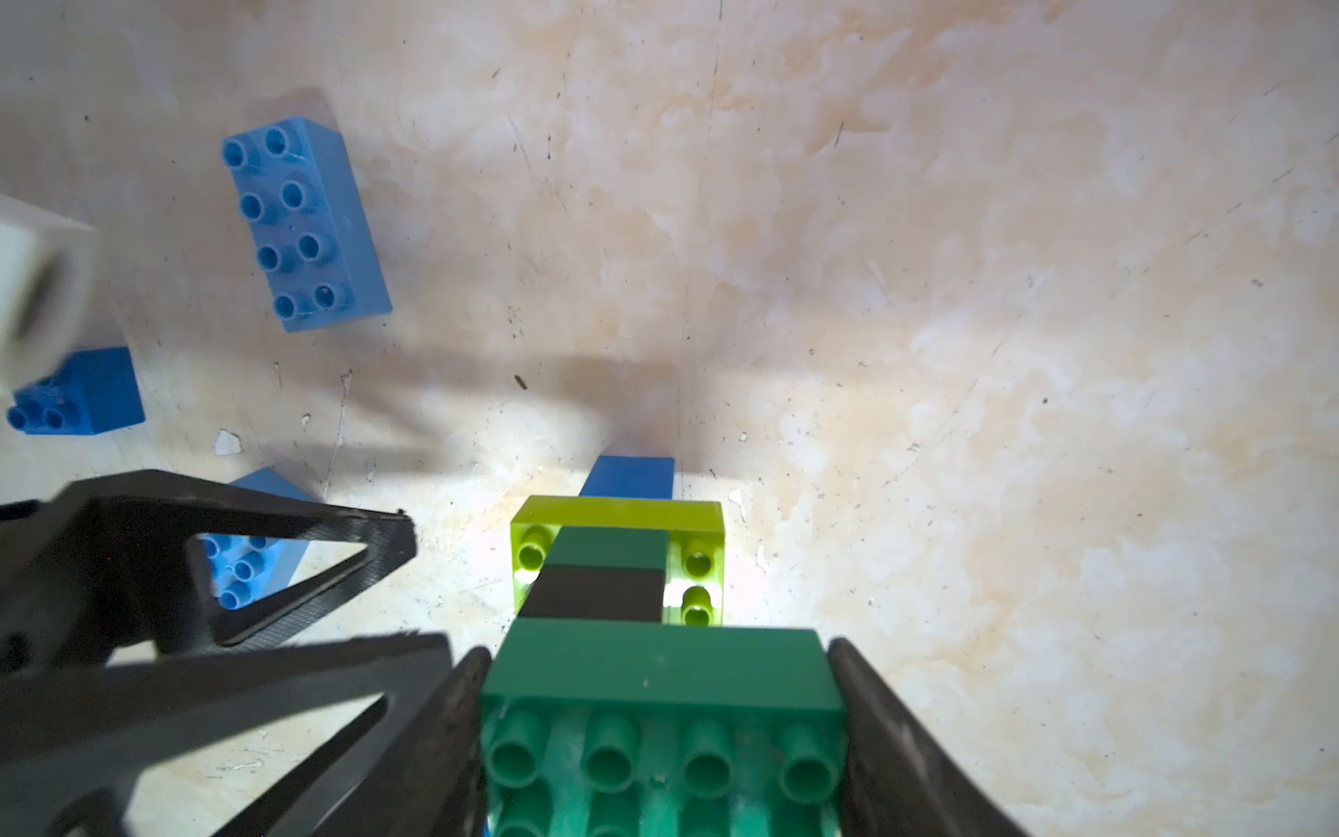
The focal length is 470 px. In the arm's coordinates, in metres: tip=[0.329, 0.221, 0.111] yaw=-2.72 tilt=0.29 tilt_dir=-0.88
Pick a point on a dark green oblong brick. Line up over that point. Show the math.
Dark green oblong brick: at (660, 674)
Where the gripper would land: (657, 671)
Offset right in the image ≈ 0.002 m
Offset up in the image ≈ 0.007 m
Image right, in the arm's axes = (cos(yaw), sin(yaw)) = (cos(-2.72), sin(-2.72)) = (-0.912, -0.409)
Image up, in the arm's axes = (-sin(yaw), cos(yaw)) = (0.409, -0.912)
Move = offset right · image right + offset up · image up = 0.002 · (-0.912, -0.409) + 0.007 · (0.409, -0.912) = (0.001, -0.007) m
Target = tip + move = (0.329, 0.221) + (0.001, -0.007) = (0.330, 0.214) m
Distance to move = √(0.001² + (-0.007)²) = 0.007 m
Already lined up (within 0.02 m)? 0.007 < 0.02, so yes
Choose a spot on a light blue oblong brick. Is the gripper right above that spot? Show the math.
Light blue oblong brick: at (303, 224)
Where the gripper would land: (657, 671)
Offset right in the image ≈ -0.131 m
Offset up in the image ≈ 0.094 m
Image right, in the arm's axes = (cos(yaw), sin(yaw)) = (cos(-2.72), sin(-2.72)) = (-0.912, -0.409)
Image up, in the arm's axes = (-sin(yaw), cos(yaw)) = (0.409, -0.912)
Move = offset right · image right + offset up · image up = -0.131 · (-0.912, -0.409) + 0.094 · (0.409, -0.912) = (0.158, -0.032) m
Target = tip + move = (0.329, 0.221) + (0.158, -0.032) = (0.487, 0.189) m
Distance to move = √(0.158² + (-0.032)²) = 0.161 m
Lined up (within 0.02 m)? 0.161 ≥ 0.02, so no
